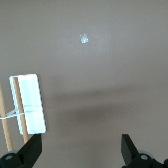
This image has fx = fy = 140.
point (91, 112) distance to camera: 53.8 centimetres
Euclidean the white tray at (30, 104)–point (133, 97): 40.5 centimetres
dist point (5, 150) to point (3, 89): 26.7 centimetres
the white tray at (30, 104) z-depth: 54.1 centimetres
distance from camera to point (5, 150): 58.7 centimetres
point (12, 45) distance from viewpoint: 51.3 centimetres
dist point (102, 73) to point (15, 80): 29.7 centimetres
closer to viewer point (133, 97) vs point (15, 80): Point (15, 80)
